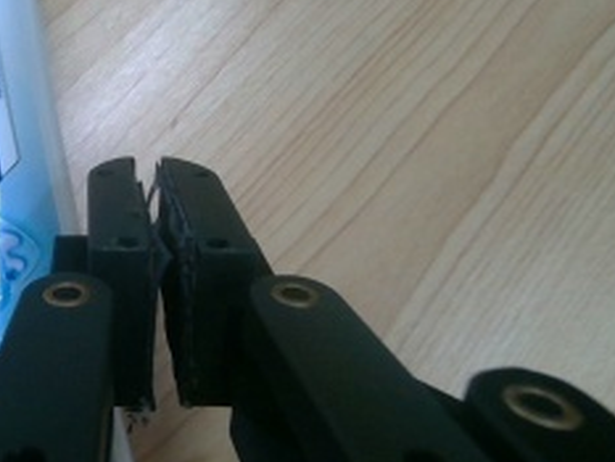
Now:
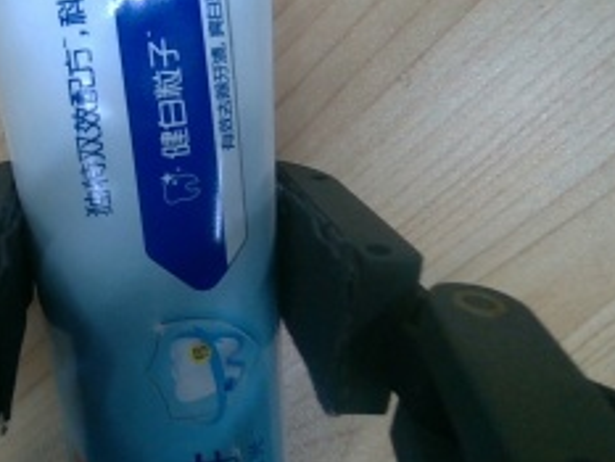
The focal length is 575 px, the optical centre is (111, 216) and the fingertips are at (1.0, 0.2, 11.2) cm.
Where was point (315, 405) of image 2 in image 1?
[175, 397]
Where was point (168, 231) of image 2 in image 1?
out of view
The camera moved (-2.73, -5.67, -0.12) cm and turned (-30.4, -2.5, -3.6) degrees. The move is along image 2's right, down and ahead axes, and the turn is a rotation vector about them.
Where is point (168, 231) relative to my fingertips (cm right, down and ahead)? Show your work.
In image 1: out of view, so can't triangulate
Depth: about 7.1 cm
Right of the camera = (x - centre x) * depth / focal length = (168 - 111) * 7.1 / 575 = 0.7 cm
Down from the camera = (y - centre y) * depth / focal length = (231 - 216) * 7.1 / 575 = 0.2 cm
From the fingertips = (right, down, depth) - fingertips = (0.7, 0.2, 7.1) - (1.0, 0.2, 11.2) = (-0.3, 0.0, -4.1) cm
Is that point where the fingertips would close? maybe
